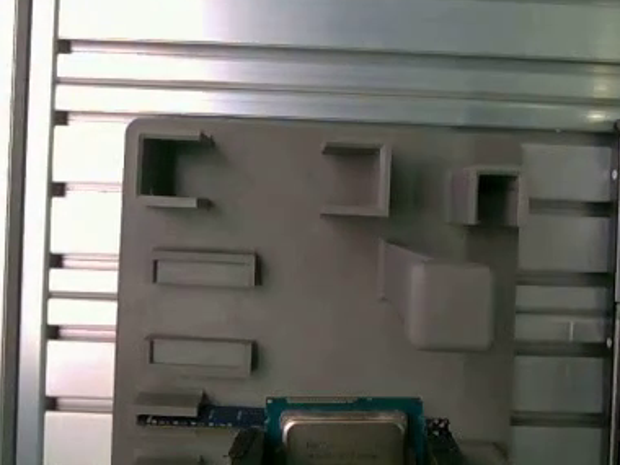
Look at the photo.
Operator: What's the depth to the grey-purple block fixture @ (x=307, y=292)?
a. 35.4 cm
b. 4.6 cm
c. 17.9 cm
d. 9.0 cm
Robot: a
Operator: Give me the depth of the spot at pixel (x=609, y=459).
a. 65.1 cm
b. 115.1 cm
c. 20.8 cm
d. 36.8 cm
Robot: d
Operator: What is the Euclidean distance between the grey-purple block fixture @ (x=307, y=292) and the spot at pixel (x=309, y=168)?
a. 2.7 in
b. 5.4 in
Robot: a
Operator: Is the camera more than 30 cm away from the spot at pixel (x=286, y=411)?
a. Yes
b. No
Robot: b
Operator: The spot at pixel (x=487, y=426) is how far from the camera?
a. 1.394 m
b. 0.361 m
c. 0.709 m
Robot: b
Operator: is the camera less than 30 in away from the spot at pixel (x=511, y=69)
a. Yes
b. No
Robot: a
